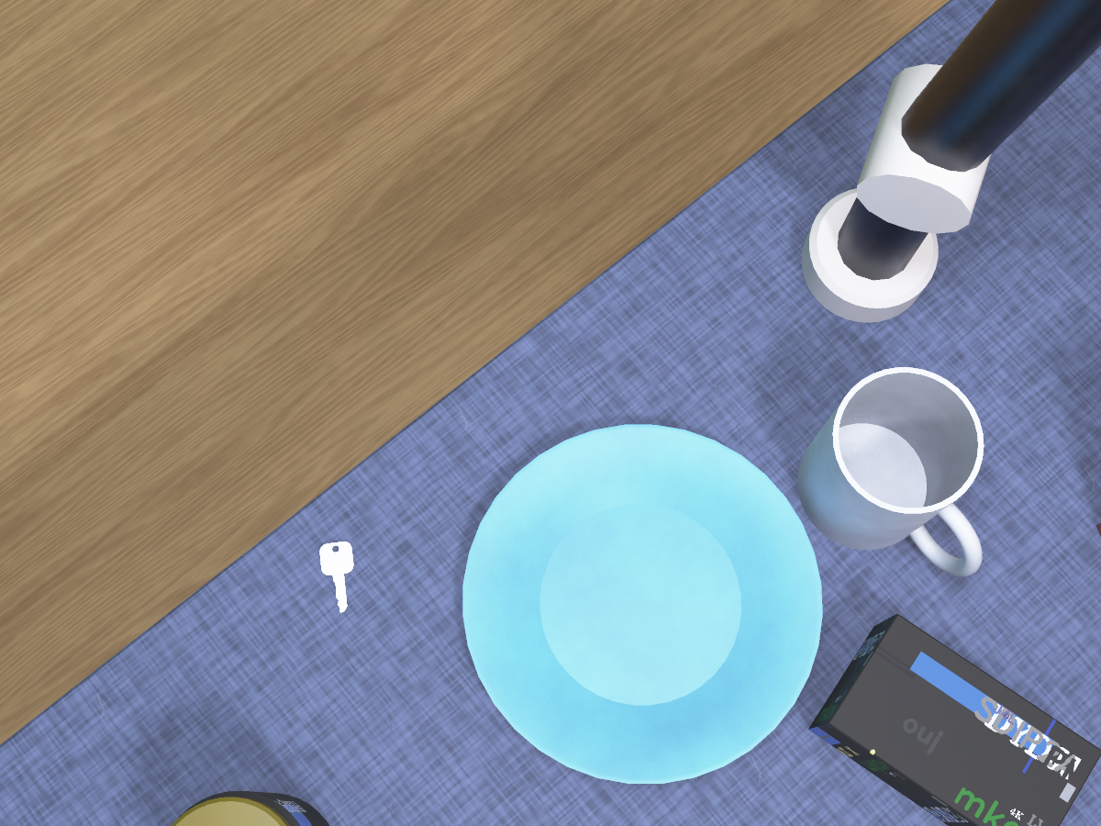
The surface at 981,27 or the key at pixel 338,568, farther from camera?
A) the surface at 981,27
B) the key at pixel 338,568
B)
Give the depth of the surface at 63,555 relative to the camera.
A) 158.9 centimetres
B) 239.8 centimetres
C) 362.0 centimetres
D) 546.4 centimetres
A)
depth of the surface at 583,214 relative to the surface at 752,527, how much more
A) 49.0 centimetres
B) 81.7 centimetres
B)
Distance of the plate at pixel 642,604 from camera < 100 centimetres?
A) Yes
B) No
A)
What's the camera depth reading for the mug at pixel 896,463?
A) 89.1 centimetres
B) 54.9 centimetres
A)
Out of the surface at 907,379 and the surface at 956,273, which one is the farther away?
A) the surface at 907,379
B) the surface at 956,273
B)
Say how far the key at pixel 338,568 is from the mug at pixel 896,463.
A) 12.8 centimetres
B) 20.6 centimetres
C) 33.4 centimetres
C)
